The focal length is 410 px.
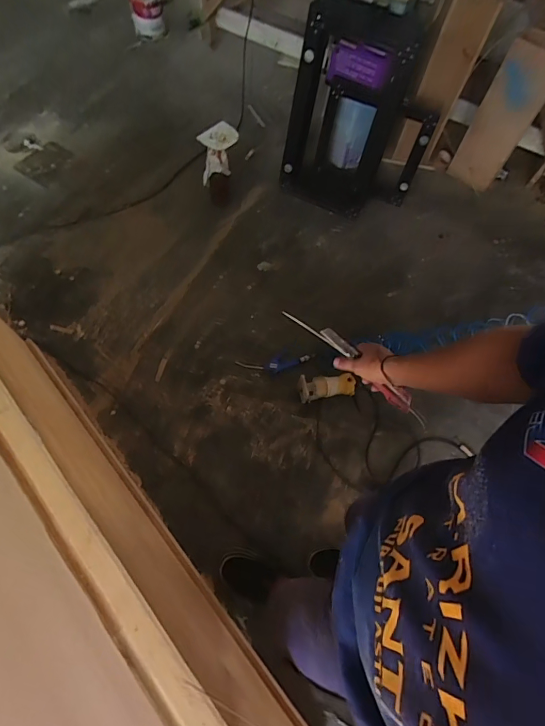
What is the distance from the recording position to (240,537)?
1.251 meters

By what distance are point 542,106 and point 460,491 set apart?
2.335m

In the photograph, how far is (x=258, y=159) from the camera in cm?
182.8

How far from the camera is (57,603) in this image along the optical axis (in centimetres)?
58.8

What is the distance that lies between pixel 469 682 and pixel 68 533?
0.588 metres

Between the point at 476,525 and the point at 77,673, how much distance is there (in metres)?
0.581

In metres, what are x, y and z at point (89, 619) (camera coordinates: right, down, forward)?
(-0.264, 0.369, 0.584)

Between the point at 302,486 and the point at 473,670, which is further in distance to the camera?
the point at 302,486

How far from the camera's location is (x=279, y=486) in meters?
1.322

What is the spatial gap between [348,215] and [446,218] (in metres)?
0.515

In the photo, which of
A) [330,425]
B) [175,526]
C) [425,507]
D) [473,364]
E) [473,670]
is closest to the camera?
[473,670]

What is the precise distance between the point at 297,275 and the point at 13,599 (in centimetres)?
144.1

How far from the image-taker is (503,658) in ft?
0.692

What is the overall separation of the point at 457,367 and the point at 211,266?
125.0 cm

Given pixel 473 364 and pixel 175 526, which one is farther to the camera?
pixel 175 526

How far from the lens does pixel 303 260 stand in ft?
5.614

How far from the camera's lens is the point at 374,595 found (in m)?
0.379

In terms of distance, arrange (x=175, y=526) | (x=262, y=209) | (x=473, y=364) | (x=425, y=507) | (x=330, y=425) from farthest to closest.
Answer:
(x=262, y=209) → (x=330, y=425) → (x=175, y=526) → (x=473, y=364) → (x=425, y=507)

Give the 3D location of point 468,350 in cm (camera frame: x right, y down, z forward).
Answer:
(23.0, -1.4, 47.8)

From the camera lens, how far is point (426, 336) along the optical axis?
151.6cm

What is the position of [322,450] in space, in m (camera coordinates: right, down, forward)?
(0.169, 0.294, 1.366)

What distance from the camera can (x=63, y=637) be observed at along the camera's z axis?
56.8cm

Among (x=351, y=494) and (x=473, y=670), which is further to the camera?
(x=351, y=494)
